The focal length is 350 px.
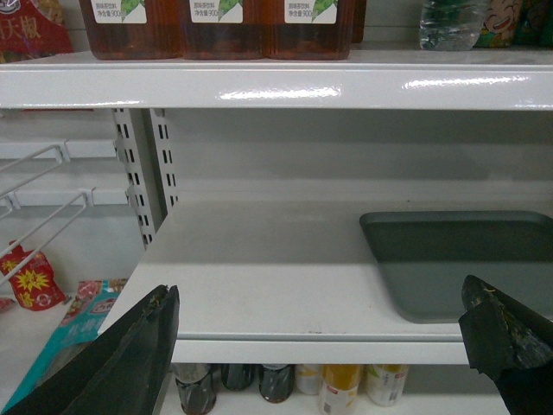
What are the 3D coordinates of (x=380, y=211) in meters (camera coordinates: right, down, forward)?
(0.186, -0.007, 0.687)

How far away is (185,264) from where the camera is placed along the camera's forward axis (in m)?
0.536

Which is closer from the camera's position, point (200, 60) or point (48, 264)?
point (200, 60)

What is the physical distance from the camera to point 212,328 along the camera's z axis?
0.422m

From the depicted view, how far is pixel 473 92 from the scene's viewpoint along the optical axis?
10.51 inches

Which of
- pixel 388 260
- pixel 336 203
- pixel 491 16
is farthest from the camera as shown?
pixel 336 203

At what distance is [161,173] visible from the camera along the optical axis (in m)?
0.686

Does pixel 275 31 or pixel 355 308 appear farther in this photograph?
pixel 355 308

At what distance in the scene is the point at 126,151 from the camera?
66.9 centimetres

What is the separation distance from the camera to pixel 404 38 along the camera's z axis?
21.75 inches

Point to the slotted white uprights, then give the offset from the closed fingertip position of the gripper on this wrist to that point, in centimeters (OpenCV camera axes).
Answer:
(143, 174), offset (-29.2, -10.4, 59.1)

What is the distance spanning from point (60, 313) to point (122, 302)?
0.423 metres

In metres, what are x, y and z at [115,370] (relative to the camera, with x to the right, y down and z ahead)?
(-0.035, 0.032, 0.070)

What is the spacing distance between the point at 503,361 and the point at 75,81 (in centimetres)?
31.5

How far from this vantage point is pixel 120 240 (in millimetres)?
813

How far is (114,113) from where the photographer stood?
62.7 cm

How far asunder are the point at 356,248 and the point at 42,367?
603 mm

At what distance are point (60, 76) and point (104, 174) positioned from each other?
473mm
